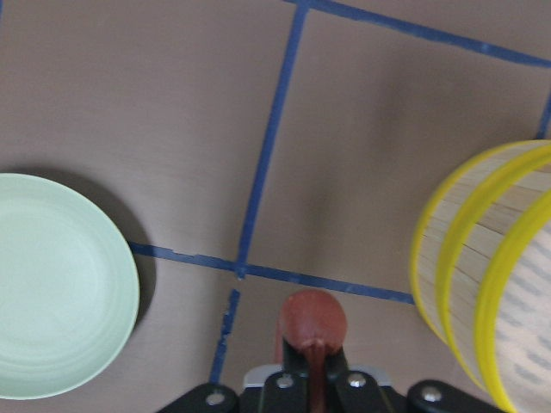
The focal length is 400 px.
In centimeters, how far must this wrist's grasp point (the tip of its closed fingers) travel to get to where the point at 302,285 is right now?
22.0

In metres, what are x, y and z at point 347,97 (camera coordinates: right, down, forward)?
(0.062, -0.098, 0.354)

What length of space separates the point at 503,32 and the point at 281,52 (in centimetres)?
20.0

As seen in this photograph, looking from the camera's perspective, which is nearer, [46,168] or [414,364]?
[46,168]

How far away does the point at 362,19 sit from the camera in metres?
0.345

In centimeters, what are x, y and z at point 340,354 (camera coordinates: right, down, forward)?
(2.1, 4.9, 13.4)

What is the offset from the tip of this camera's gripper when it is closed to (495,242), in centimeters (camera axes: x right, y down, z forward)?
(13.7, -3.4, 11.4)

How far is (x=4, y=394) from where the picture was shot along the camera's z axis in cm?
35.3

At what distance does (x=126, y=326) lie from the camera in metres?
0.351

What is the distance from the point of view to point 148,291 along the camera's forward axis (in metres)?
0.370

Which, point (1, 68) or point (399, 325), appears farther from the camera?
point (399, 325)

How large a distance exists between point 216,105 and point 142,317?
0.680ft

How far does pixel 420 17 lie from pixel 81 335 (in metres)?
0.417

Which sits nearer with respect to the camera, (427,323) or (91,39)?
(91,39)

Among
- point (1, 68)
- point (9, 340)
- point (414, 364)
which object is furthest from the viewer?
point (414, 364)

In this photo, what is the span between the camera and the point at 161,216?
359 millimetres

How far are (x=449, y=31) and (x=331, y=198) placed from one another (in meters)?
0.180

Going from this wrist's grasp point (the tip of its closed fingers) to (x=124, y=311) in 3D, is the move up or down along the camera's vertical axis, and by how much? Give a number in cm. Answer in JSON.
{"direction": "down", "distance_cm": 3.4}

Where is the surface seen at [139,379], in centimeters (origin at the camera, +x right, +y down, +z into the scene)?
(-13.2, 16.4, 38.3)

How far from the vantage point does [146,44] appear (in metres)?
0.336

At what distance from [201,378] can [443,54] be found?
37.6cm

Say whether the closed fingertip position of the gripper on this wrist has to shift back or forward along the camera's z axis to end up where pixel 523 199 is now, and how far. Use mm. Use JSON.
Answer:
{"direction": "forward", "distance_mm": 115}

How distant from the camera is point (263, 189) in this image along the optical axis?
0.362 m

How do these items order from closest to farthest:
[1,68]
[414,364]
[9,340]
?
1. [1,68]
2. [9,340]
3. [414,364]

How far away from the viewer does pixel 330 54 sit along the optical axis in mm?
347

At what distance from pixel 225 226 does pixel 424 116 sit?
207 mm

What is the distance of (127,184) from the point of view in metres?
0.353
